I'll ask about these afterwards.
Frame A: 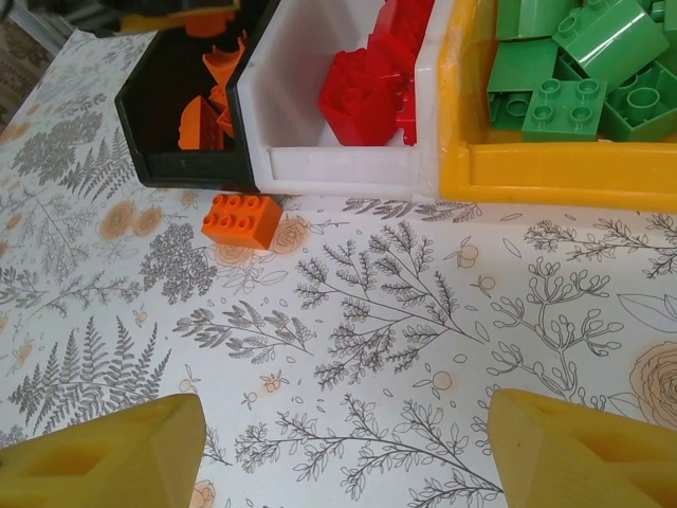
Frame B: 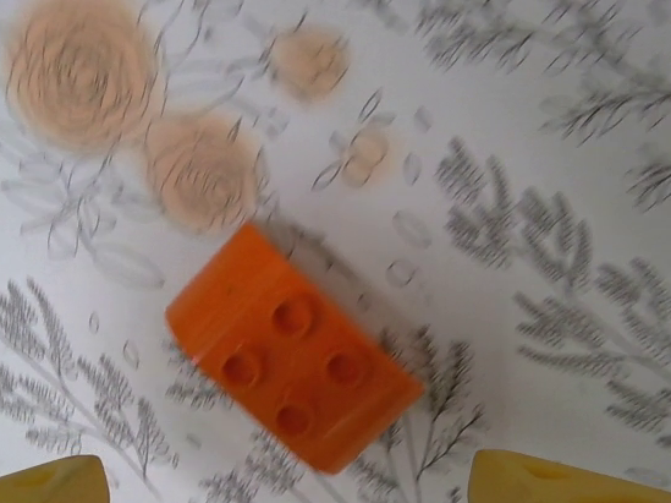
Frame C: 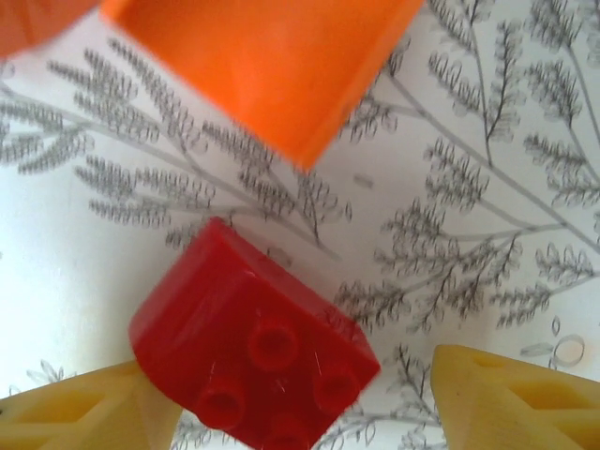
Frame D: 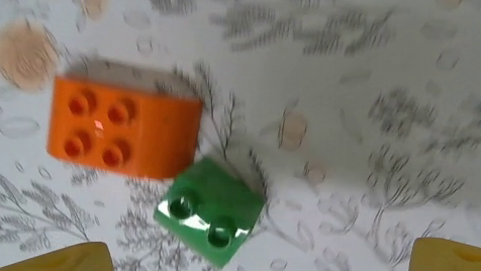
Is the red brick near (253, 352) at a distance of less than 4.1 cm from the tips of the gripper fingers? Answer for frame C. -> yes
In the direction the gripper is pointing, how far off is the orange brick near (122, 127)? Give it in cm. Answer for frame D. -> 6.1
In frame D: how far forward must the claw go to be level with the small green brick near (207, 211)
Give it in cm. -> 3.6
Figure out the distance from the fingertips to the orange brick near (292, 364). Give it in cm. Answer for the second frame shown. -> 2.5
